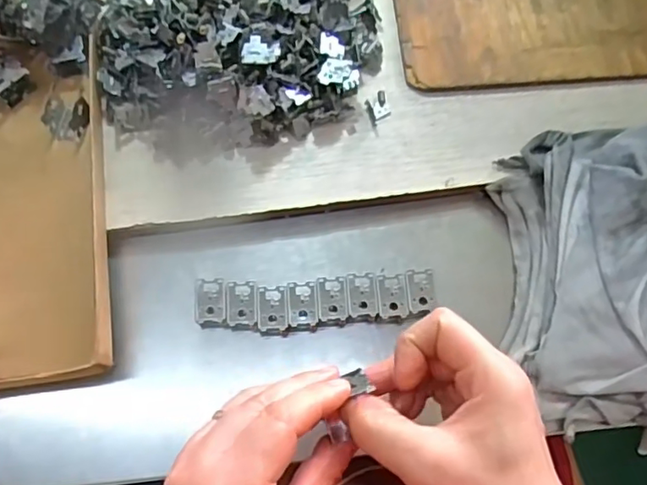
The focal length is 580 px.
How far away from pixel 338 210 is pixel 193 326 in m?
0.149

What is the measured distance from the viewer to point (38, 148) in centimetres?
46.4

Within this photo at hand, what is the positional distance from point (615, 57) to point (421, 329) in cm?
36.8

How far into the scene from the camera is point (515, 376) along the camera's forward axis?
278 millimetres

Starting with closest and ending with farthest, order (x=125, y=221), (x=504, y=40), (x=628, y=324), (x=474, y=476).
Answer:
(x=474, y=476) → (x=628, y=324) → (x=125, y=221) → (x=504, y=40)

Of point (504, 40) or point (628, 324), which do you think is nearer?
point (628, 324)

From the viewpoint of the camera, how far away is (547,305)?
1.453 ft

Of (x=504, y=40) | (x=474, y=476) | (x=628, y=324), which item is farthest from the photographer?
(x=504, y=40)

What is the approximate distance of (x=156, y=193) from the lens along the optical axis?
0.468 meters

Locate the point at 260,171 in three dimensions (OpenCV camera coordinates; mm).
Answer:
(-51, -57, 468)

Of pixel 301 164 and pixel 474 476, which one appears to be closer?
pixel 474 476

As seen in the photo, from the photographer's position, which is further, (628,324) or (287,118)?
(287,118)

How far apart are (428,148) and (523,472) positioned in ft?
0.942

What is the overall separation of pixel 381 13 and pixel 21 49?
0.979 feet

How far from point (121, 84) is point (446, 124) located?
27.3cm

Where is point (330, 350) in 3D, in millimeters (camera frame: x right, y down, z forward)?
(5, 85, 453)

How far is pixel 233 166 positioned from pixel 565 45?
313 millimetres

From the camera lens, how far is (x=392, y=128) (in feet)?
1.591

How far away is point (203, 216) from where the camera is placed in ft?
1.504

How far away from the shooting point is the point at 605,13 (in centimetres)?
52.2

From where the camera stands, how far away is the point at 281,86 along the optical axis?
1.530 feet

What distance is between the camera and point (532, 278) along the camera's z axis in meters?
0.458

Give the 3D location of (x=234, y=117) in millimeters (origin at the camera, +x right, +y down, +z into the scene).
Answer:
(-71, -100, 463)
